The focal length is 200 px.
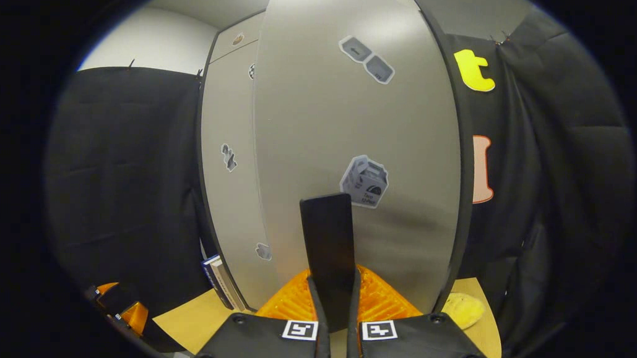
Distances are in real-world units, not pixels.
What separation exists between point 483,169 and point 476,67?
6.59 inches

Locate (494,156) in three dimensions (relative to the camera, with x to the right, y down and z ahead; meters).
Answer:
(0.211, -0.033, 0.170)

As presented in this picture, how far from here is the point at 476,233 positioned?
0.184 metres

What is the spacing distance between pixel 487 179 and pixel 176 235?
1.079 metres

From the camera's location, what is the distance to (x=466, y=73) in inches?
6.91

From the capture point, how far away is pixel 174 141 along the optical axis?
78.7 cm

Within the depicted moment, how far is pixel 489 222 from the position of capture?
176 millimetres

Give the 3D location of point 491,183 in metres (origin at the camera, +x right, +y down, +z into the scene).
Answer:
(0.206, 0.005, 0.174)

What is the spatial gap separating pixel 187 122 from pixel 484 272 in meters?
1.163

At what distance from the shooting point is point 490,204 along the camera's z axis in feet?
0.575

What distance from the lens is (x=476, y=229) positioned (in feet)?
0.602

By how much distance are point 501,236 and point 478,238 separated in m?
0.034

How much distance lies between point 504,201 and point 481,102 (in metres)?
0.145

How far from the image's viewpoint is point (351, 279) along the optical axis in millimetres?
113

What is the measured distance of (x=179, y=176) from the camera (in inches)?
31.03

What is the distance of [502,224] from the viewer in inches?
6.47

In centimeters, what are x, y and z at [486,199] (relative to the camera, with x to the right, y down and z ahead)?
(20.1, 2.7, 17.7)
